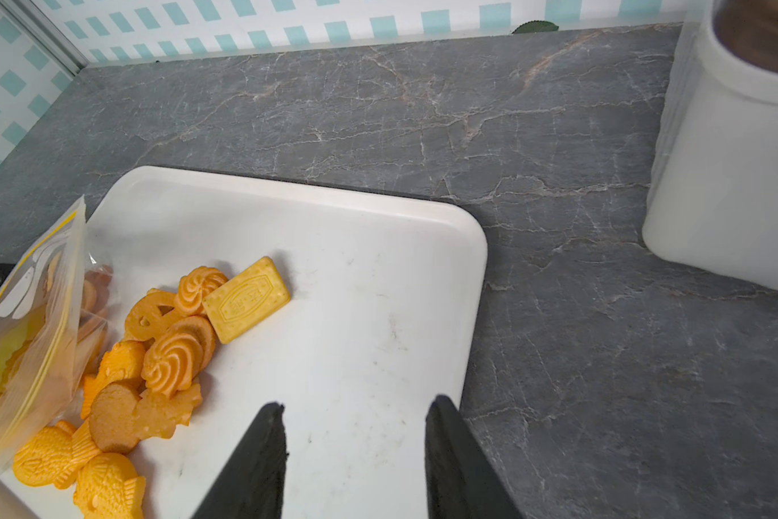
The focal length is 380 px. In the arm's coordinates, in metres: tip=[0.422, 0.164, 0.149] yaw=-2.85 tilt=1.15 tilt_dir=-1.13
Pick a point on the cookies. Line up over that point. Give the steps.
Cookies: pixel (167, 350)
Spot straight below the gripper: (434, 485)
Gap right in the picture ≈ -0.164 m
Gap up in the picture ≈ 0.071 m
Picture right, in the arm's axes = (cos(yaw), sin(yaw)) = (cos(-2.85), sin(-2.85)) = (-0.958, -0.287)
Picture up, in the arm's axes = (-sin(yaw), cos(yaw)) = (0.287, -0.958)
Move = gap right · picture right + gap up · picture up = -0.164 · (-0.958, -0.287) + 0.071 · (0.287, -0.958) = (0.177, -0.021) m
New position = tip + move = (0.422, 0.164) + (0.177, -0.021) = (0.599, 0.143) m
Length of the move = √(0.177² + (-0.021)²) = 0.178 m
Already lined up (within 0.02 m)? 0.178 ≥ 0.02, so no
